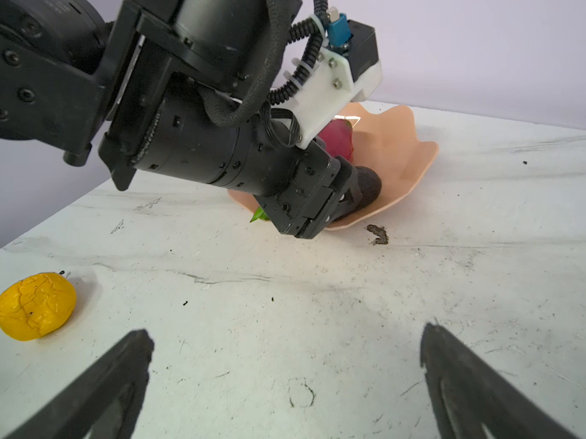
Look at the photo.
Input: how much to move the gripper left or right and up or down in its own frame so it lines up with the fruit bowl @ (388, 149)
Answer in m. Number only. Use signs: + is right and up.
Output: (0.148, -0.057)
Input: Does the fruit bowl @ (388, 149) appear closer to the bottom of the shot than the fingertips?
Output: no
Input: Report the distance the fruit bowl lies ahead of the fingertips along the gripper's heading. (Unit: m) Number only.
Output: 0.302
